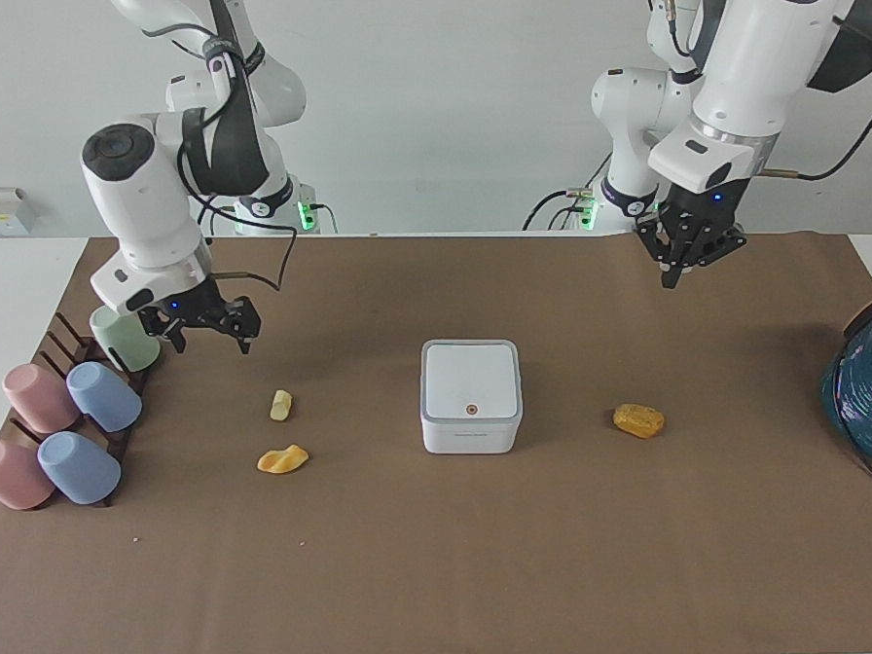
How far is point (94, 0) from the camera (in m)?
1.429
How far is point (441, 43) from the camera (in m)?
1.553
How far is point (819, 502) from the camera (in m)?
0.922
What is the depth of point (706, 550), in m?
0.874
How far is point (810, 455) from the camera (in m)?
0.966
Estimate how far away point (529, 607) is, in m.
0.823
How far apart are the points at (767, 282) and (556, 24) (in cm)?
85.8
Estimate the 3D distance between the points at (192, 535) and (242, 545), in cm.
7.8
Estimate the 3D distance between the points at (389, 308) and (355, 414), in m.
0.233
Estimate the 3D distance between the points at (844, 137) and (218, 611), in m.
2.103
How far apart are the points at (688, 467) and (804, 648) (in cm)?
27.7
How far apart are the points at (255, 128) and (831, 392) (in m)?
0.950
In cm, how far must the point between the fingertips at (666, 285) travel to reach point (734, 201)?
15.4
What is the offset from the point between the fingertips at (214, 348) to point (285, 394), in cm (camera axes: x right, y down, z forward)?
7.0, 7.5, 11.9
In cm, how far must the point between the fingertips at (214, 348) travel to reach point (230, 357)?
19.7
